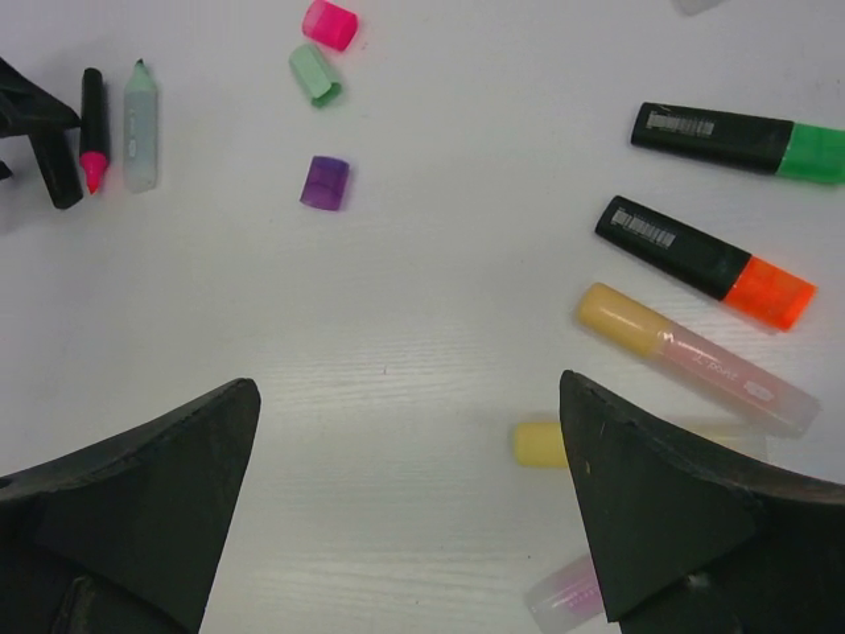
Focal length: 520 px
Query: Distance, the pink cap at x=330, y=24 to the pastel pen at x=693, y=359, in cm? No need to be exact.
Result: 30 cm.
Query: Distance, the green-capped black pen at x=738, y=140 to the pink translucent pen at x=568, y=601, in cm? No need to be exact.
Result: 25 cm.
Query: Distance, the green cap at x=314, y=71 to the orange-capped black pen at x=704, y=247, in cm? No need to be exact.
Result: 26 cm.
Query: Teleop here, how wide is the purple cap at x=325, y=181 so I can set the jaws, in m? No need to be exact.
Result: 0.03 m.
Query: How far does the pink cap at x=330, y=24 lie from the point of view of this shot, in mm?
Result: 340 mm.
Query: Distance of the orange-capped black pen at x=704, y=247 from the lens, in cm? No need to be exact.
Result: 26 cm.
